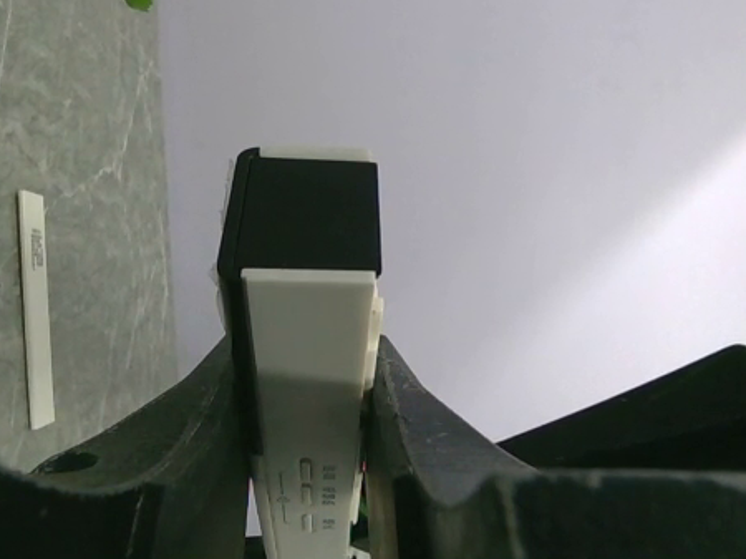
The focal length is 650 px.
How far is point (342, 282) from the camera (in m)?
0.089
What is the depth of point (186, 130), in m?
0.839
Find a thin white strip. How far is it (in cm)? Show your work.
Location: (32, 204)
Endpoints: (29, 192), (42, 426)
Size in pixels = √((42 − 29)² + (426 − 192)²) = 234 px
Actual size ≈ 15.1 cm
Distance = focal length × actual size / size in pixels = 650 × 15.1 / 234 = 41.9 cm
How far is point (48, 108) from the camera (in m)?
0.470
